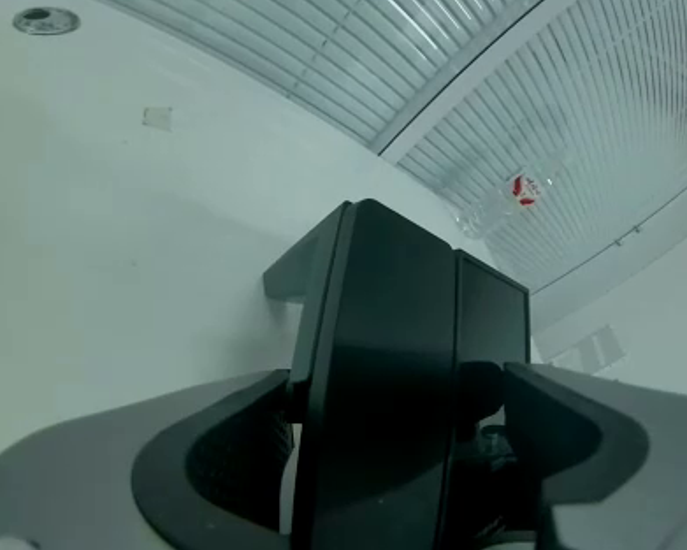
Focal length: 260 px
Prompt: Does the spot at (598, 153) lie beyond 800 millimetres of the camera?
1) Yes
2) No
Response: 2) No

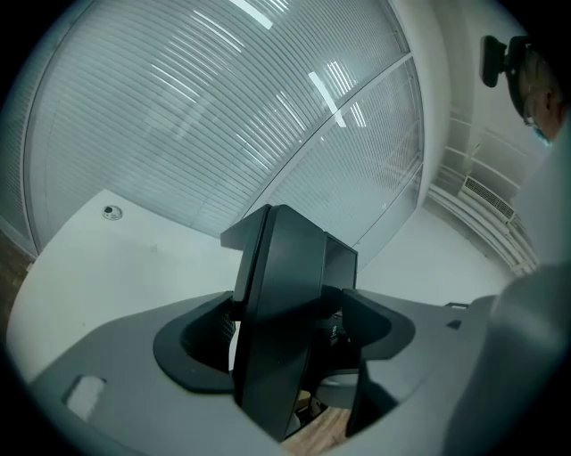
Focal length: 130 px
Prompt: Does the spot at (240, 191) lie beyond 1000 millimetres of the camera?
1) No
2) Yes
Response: 1) No

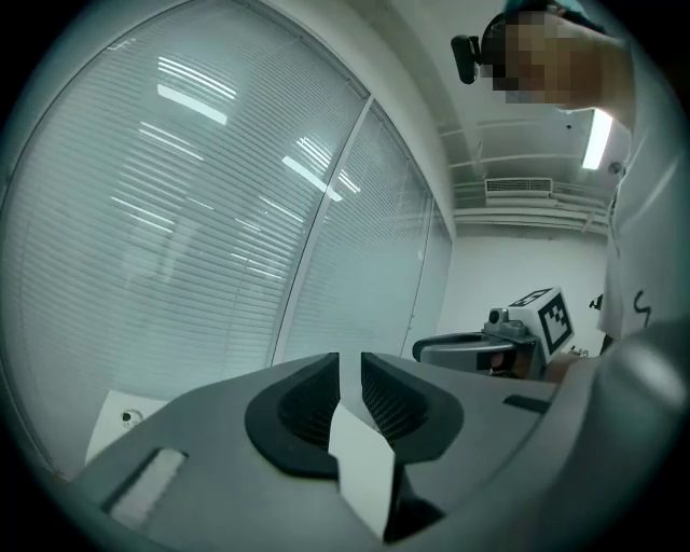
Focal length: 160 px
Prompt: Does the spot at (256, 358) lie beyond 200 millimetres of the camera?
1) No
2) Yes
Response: 2) Yes

